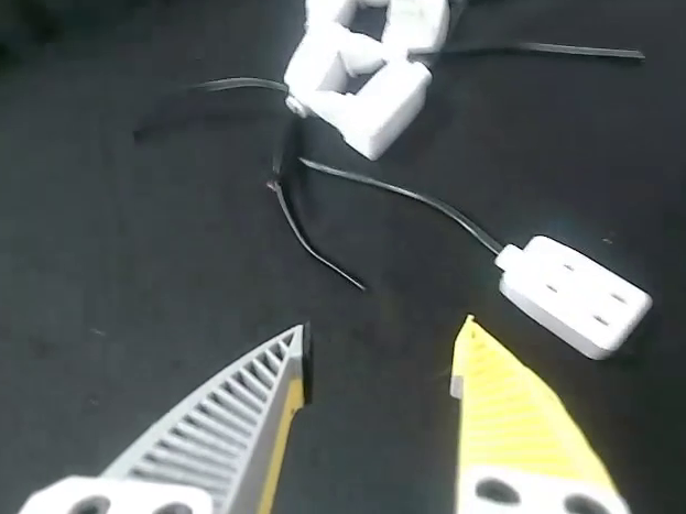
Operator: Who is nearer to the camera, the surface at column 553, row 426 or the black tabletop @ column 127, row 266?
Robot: the surface at column 553, row 426
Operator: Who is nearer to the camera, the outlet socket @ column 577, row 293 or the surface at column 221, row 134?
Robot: the outlet socket @ column 577, row 293
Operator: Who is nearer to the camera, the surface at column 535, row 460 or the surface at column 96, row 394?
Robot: the surface at column 535, row 460
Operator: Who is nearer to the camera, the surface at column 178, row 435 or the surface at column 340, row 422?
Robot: the surface at column 178, row 435
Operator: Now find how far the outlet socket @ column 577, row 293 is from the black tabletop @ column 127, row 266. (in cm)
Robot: approx. 21.9 centimetres
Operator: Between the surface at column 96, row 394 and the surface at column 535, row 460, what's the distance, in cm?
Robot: approx. 22.5 centimetres
